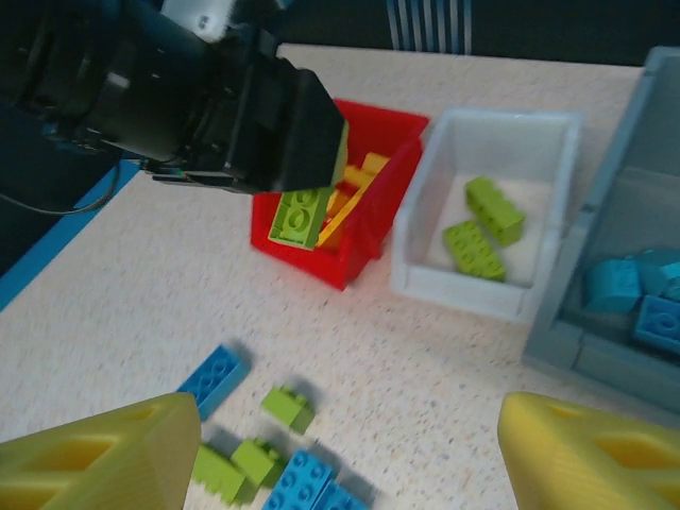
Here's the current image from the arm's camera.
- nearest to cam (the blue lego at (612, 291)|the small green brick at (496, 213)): blue lego
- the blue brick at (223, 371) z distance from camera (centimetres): 36.5
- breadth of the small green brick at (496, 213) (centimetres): 2.9
